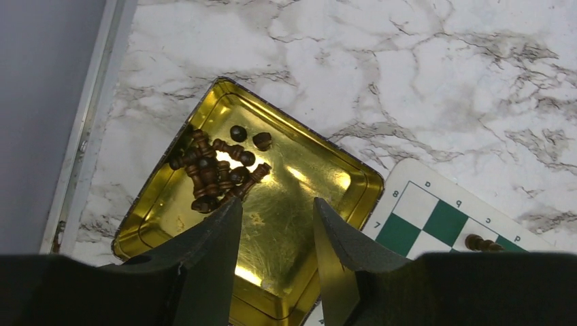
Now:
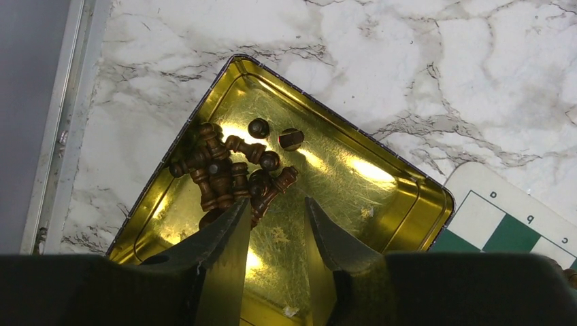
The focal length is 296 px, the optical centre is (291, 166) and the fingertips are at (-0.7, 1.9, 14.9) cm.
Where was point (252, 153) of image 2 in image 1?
[233, 152]
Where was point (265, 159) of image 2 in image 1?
[243, 156]
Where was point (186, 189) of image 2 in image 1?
[181, 182]
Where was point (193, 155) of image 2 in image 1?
[187, 153]
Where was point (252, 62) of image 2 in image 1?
[232, 83]
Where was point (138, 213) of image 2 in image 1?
[141, 203]
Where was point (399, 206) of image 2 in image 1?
[352, 194]
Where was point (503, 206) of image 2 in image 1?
[436, 193]
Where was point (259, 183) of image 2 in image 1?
[239, 175]
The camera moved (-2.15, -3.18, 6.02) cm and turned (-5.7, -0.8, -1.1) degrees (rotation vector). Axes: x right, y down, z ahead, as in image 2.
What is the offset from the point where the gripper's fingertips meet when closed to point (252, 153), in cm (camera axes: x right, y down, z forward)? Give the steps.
In image 1: (233, 152)
Lens distortion: small
Without the rotation = (233, 152) rotated by (5.7, 0.8, 1.1) degrees = (237, 121)
Disparity in y = 121 - 153 = -32 px
Pixels from centre = 121 - 166 = -45 px
Depth = (focal length × move down - pixels from centre × move ahead) / disparity = (296 × (-3.18) - (-45) × 6.02) / (-32) = (-941.28 - (-270.9)) / (-32) = -670.38 / (-32) = 20.9 cm
Right of the camera = (x - centre x) × depth / focal length = (252 - 291) × 20.9 / 296 = -2.8 cm
Down from the camera = (y - centre y) × depth / focal length = (153 - 166) × 20.9 / 296 = -0.9 cm
Offset = (right, down, depth) - fingertips = (-2.8, -0.9, 20.9) - (-0.7, 1.9, 14.9) = (-2.1, -2.8, 6.0) cm
Is that point where the fingertips would close? no
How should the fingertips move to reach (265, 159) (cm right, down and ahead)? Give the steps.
In image 1: (243, 156)
Lens distortion: small
Without the rotation = (243, 156) rotated by (5.7, 0.8, 1.1) degrees = (247, 125)
Disparity in y = 125 - 159 = -34 px
Pixels from centre = 125 - 166 = -41 px
Depth = (focal length × move down - pixels from centre × move ahead) / disparity = (296 × (-3.18) - (-41) × 6.02) / (-34) = (-941.28 - (-246.82)) / (-34) = -694.46 / (-34) = 20.4 cm
Right of the camera = (x - centre x) × depth / focal length = (265 - 291) × 20.4 / 296 = -1.8 cm
Down from the camera = (y - centre y) × depth / focal length = (159 - 166) × 20.4 / 296 = -0.5 cm
Offset = (right, down, depth) - fingertips = (-1.8, -0.5, 20.4) - (-0.7, 1.9, 14.9) = (-1.1, -2.4, 5.5) cm
Is that point where the fingertips would close? no
